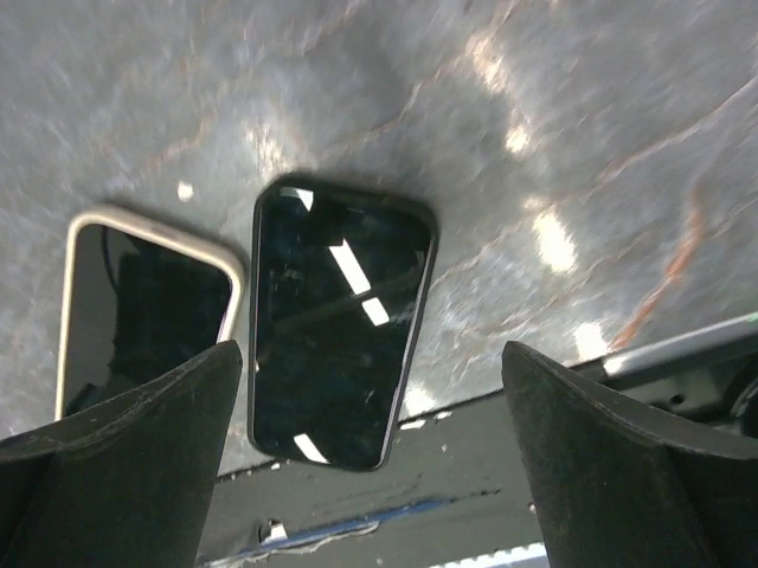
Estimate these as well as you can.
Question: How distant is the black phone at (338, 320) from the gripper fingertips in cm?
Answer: 6.0

